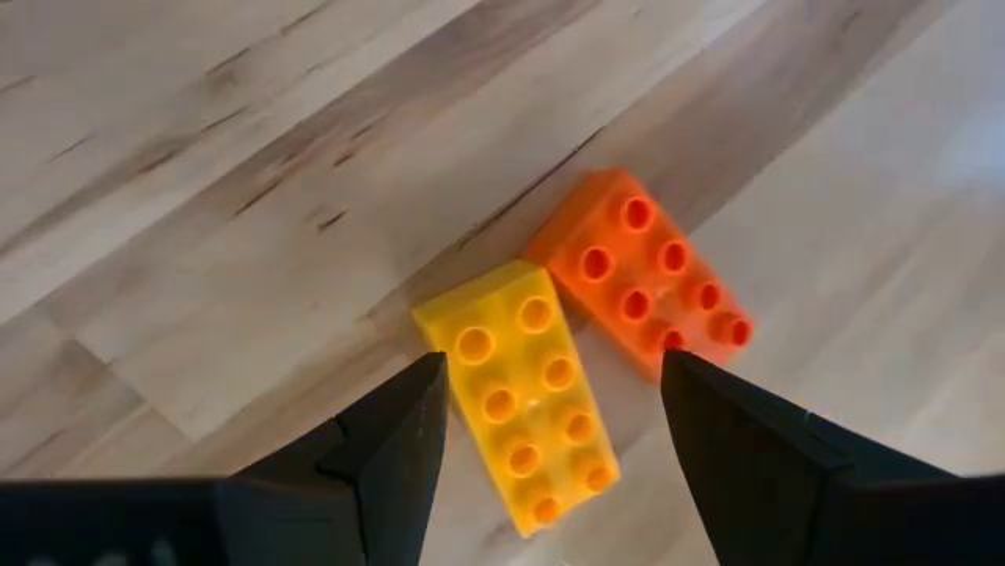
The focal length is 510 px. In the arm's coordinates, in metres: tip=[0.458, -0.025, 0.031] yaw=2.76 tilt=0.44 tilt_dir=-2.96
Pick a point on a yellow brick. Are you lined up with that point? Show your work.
Yellow brick: at (526, 392)
Going straight down, the gripper lands at: (530, 353)
Offset right in the image ≈ 0.000 m
Offset up in the image ≈ -0.011 m
Image right, in the arm's axes = (cos(yaw), sin(yaw)) = (cos(2.76), sin(2.76)) = (-0.928, 0.372)
Image up, in the arm's axes = (-sin(yaw), cos(yaw)) = (-0.372, -0.928)
Move = offset right × image right + offset up × image up = 0.000 × (-0.928, 0.372) + (-0.011) × (-0.372, -0.928) = (0.004, 0.010) m
Target = tip + move = (0.458, -0.025) + (0.004, 0.010) = (0.462, -0.015) m
Distance to move = √(0.004² + 0.010²) = 0.011 m
Lined up (within 0.02 m)? 0.011 < 0.02, so yes
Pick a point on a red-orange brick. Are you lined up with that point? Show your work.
Red-orange brick: at (644, 271)
Going straight down, the gripper lands at: (530, 353)
Offset right in the image ≈ 0.032 m
Offset up in the image ≈ 0.018 m
Image right, in the arm's axes = (cos(yaw), sin(yaw)) = (cos(2.76), sin(2.76)) = (-0.928, 0.372)
Image up, in the arm's axes = (-sin(yaw), cos(yaw)) = (-0.372, -0.928)
Move = offset right × image right + offset up × image up = 0.032 × (-0.928, 0.372) + 0.018 × (-0.372, -0.928) = (-0.036, -0.005) m
Target = tip + move = (0.458, -0.025) + (-0.036, -0.005) = (0.422, -0.030) m
Distance to move = √((-0.036)² + (-0.005)²) = 0.036 m
Lined up (within 0.02 m)? 0.036 ≥ 0.02, so no
